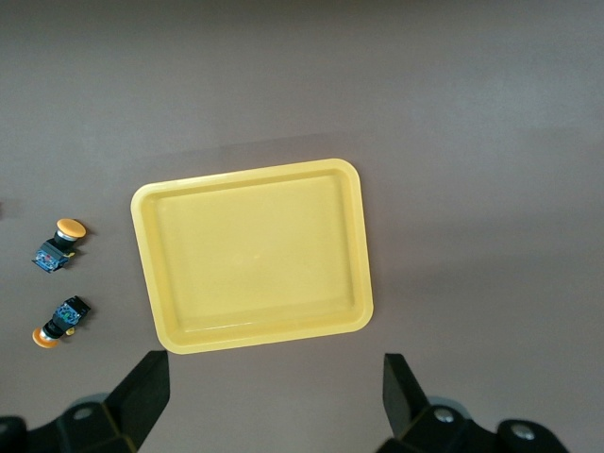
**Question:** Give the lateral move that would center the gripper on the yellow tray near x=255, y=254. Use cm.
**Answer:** 6.2 centimeters to the left

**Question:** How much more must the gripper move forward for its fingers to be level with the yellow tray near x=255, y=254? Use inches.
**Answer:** approx. 16.0 inches

